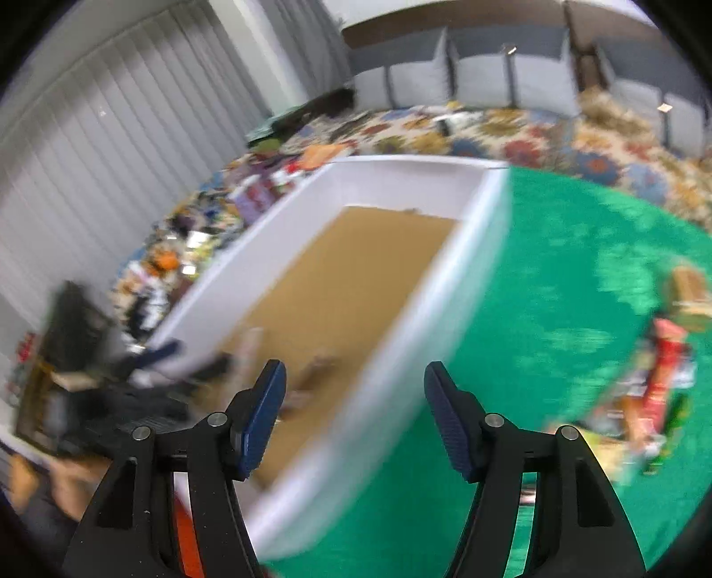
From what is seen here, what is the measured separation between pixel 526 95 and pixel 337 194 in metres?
0.930

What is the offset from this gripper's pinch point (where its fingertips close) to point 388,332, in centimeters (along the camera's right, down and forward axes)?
(4.0, 0.7, 18.4)

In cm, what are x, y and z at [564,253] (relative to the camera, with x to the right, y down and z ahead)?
(27.6, -5.4, 27.7)

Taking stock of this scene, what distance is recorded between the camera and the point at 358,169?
17.12 inches

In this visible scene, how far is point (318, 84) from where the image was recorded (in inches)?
53.05

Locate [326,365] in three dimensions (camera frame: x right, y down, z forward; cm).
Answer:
(-3.0, 8.2, 31.4)

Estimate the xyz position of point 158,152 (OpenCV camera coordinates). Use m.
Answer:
(-1.901, -1.398, 1.945)

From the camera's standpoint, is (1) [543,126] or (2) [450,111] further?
(2) [450,111]

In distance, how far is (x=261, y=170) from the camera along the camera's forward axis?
83.4 cm

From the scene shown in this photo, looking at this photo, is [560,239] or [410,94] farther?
[410,94]

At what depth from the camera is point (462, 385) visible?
0.240m

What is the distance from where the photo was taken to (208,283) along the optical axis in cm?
36.4

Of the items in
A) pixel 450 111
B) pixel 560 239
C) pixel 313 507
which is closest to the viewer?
pixel 313 507

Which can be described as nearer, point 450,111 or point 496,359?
point 496,359

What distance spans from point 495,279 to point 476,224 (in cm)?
9.3

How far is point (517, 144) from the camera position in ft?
1.984

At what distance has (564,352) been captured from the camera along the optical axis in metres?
0.212

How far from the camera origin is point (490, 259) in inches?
12.44

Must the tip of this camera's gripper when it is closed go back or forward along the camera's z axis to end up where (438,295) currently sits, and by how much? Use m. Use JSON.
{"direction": "forward", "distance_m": 0.078}

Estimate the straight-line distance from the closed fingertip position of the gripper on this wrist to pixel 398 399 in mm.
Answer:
117

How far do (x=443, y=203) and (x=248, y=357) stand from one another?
362 mm

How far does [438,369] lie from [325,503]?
18.4cm

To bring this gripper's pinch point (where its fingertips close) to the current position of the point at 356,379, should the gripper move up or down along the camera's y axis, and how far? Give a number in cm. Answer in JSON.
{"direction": "down", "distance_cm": 5.5}

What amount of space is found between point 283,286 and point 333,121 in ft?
4.155

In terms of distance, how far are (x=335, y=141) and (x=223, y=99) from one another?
2.205 meters

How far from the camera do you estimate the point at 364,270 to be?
39.1 cm

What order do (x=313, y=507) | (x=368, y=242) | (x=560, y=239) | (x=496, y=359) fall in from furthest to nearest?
(x=368, y=242) → (x=560, y=239) → (x=496, y=359) → (x=313, y=507)
